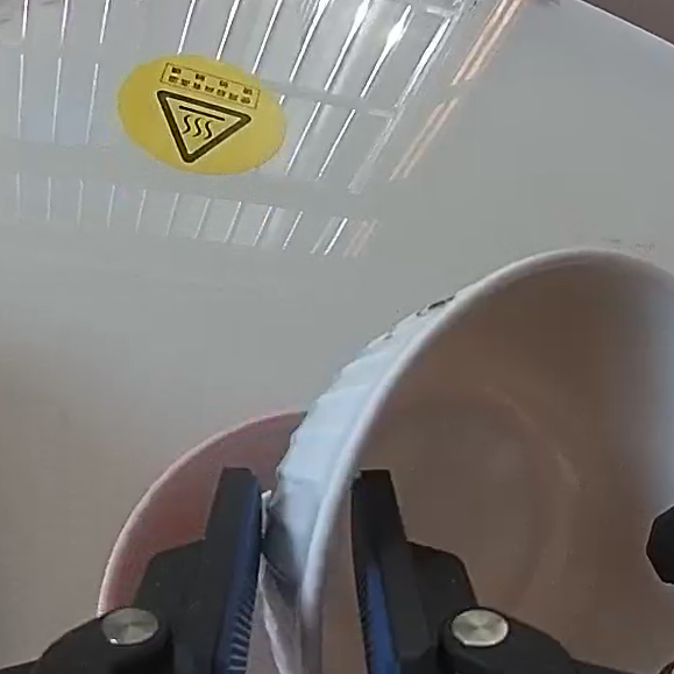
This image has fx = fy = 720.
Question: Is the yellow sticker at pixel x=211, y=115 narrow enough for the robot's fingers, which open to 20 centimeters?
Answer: yes

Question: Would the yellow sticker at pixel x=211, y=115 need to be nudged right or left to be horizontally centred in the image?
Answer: right

